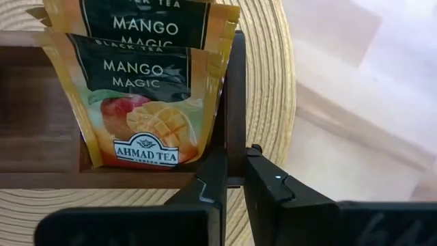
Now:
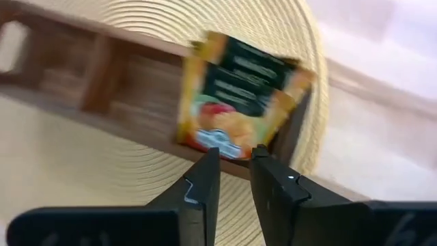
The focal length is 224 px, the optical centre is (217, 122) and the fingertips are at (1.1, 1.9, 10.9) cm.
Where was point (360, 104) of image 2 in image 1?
[328, 141]
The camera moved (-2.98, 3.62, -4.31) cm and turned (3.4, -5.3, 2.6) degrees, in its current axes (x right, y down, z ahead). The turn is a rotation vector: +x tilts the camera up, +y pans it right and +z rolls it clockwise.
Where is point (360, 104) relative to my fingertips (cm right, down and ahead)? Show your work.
In image 1: (328, 141)
Lens distortion: small
With the camera's turn undone = (328, 141) rotated by (-3.4, 5.3, -2.6) degrees = (357, 150)
Disparity in y = 150 - 104 = 46 px
Pixels from centre = 150 - 122 = 28 px
Depth = (focal length * move down - pixels from centre * move ahead) / disparity = (224 * 3.62 - 28 * (-4.31)) / 46 = (810.88 - (-120.68)) / 46 = 931.56 / 46 = 20.3 cm
Right of the camera ~ 13.1 cm
Down from the camera ~ -1.7 cm
From the fingertips = (right, down, depth) - fingertips = (13.1, -1.7, 20.3) - (1.1, 1.9, 10.9) = (12.0, -3.6, 9.4) cm
Between the fingers? no
